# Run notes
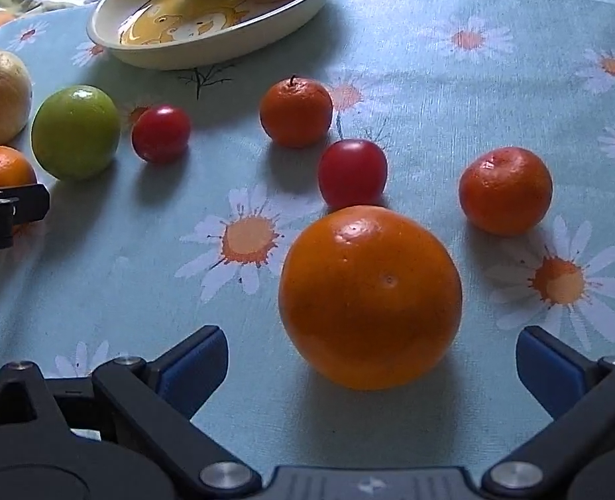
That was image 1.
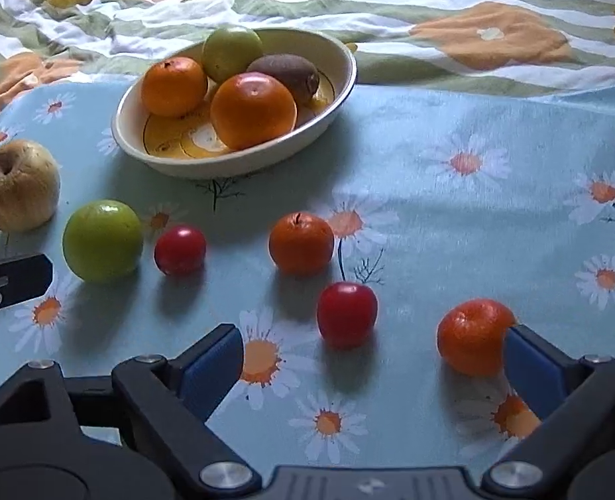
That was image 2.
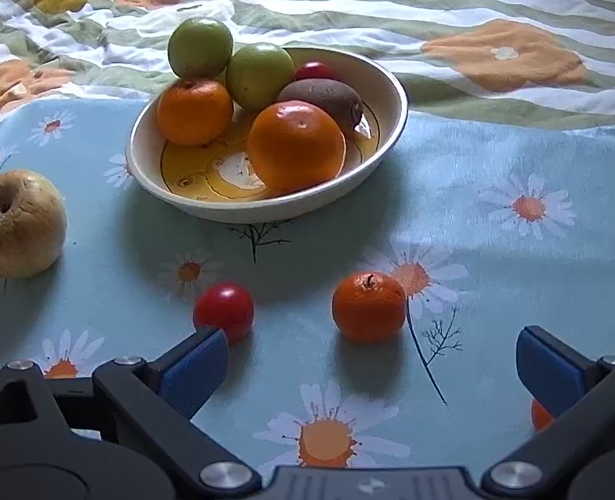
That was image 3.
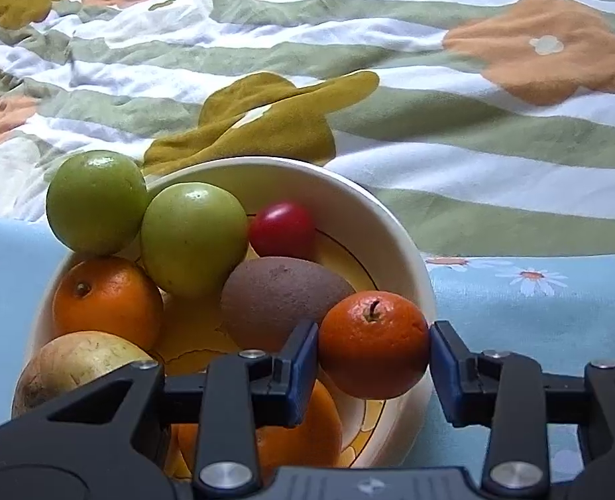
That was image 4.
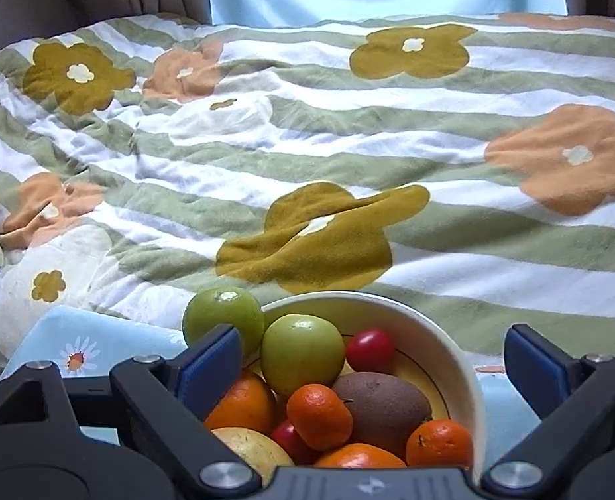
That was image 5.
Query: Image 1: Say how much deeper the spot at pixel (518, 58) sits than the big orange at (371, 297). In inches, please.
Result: 5.7 inches
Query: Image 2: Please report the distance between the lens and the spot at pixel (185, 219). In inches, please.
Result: 13.2 inches
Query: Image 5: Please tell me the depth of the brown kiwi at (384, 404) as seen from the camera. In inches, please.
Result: 10.7 inches
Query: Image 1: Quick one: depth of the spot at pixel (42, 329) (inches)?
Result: 8.4 inches
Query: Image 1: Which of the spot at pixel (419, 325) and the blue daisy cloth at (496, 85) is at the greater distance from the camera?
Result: the blue daisy cloth at (496, 85)
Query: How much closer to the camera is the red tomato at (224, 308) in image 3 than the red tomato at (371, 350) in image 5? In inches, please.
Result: 2.5 inches
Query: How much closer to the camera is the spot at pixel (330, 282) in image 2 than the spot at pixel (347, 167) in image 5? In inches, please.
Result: 20.5 inches
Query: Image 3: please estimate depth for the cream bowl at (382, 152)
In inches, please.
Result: 11.5 inches
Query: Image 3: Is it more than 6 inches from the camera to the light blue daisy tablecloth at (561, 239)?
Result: yes
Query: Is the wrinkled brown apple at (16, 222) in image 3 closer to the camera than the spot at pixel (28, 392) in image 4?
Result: no
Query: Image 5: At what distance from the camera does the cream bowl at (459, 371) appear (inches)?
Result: 11.0 inches
